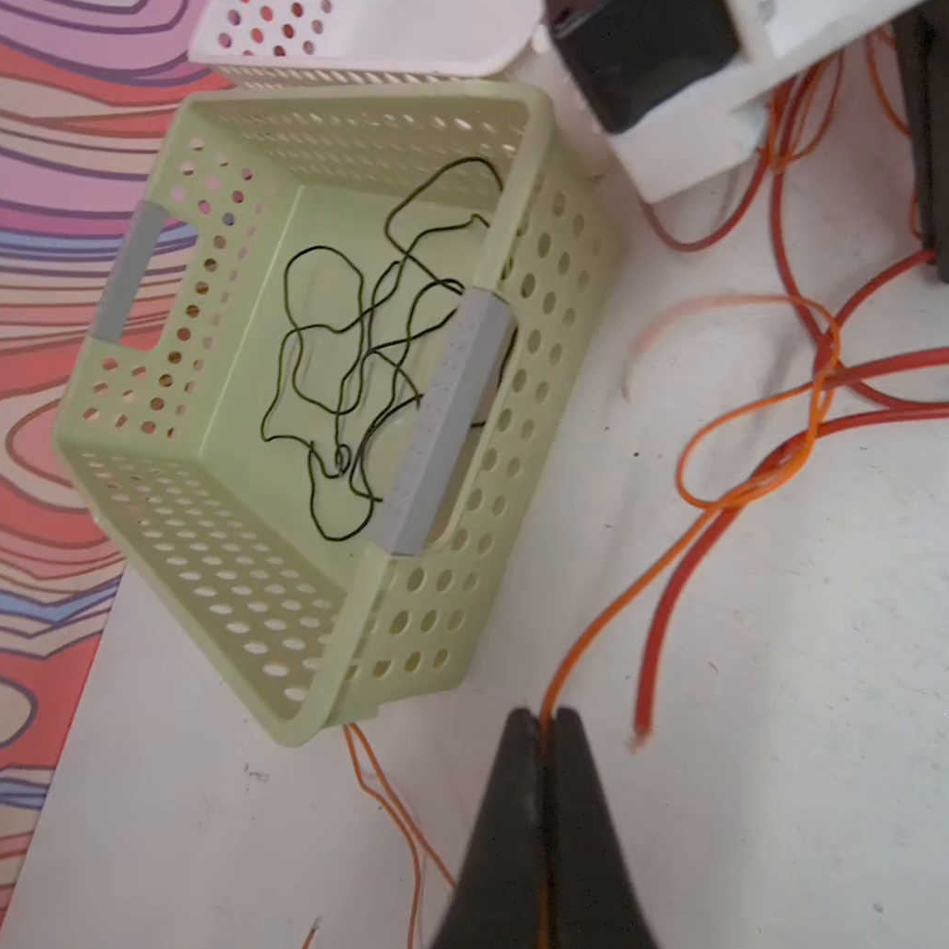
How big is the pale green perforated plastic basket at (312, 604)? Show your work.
Actual size ≈ 21.0 cm
Edges: (217, 665), (432, 83)
Apparent size = sqrt((432 - 217)^2 + (665 - 83)^2) = 620 px
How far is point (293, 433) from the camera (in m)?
0.362
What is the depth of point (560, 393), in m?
0.254
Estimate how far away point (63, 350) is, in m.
0.435
